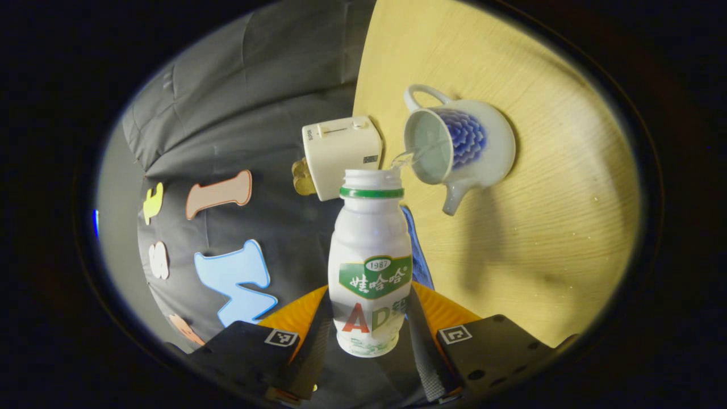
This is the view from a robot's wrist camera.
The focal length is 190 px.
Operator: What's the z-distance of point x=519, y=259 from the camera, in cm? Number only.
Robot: 14.9
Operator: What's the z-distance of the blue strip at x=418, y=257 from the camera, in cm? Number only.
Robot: 38.2
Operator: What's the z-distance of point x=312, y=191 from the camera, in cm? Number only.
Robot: 50.3
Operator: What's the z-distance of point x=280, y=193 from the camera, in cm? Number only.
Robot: 55.0
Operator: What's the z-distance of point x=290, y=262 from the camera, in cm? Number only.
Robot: 47.9
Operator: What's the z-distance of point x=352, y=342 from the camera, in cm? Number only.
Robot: 10.5
